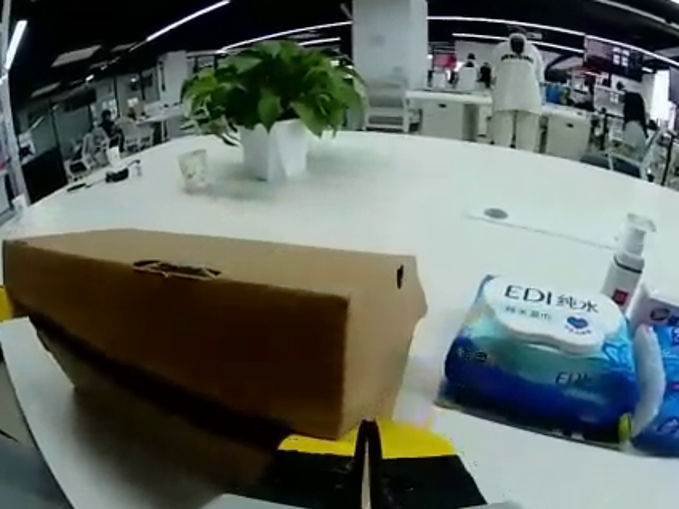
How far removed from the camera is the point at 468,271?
1.202ft

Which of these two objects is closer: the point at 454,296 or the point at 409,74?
the point at 454,296

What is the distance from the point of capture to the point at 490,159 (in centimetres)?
80.9

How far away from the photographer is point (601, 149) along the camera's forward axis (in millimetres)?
2290

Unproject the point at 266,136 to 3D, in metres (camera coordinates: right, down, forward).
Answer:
(-0.151, -0.239, 0.651)

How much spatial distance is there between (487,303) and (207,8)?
5.881 meters

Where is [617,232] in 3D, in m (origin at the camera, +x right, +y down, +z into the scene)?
(0.462, -0.040, 0.426)

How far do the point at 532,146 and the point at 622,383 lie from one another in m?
2.856

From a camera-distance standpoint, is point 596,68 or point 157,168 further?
point 596,68

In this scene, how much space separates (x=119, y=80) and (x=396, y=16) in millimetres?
4941

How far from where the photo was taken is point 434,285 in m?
0.348

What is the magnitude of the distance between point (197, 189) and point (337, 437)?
735 mm

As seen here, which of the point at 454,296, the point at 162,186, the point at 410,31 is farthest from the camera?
the point at 410,31

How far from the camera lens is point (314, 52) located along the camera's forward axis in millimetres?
614

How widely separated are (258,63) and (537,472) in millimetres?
654

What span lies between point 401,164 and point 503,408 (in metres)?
0.656

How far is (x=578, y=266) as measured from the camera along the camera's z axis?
0.354m

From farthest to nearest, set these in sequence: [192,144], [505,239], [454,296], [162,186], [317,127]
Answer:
[192,144] > [162,186] > [317,127] > [505,239] > [454,296]

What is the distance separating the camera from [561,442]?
0.560 feet

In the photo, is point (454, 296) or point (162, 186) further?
point (162, 186)

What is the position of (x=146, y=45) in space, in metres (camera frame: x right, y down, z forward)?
(-3.718, -3.919, 4.717)

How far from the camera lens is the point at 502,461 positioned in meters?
0.171

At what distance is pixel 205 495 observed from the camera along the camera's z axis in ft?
0.539
